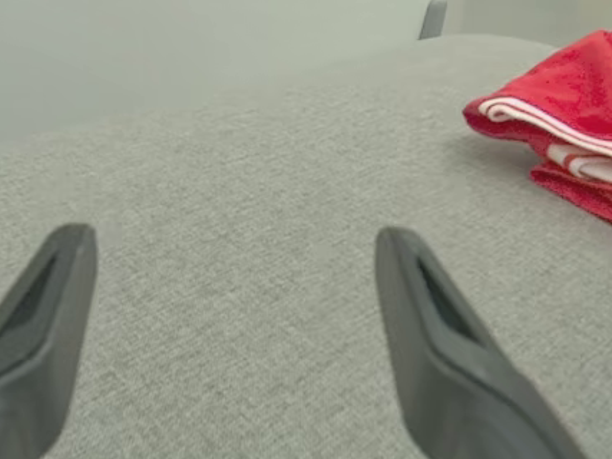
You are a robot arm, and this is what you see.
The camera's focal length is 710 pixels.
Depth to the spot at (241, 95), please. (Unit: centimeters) 40.3cm
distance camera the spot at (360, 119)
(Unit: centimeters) 37.4cm
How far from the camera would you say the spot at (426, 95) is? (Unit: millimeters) 425mm
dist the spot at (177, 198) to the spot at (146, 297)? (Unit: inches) 2.6in
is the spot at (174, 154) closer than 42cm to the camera yes
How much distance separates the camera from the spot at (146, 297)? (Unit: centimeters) 22.0cm
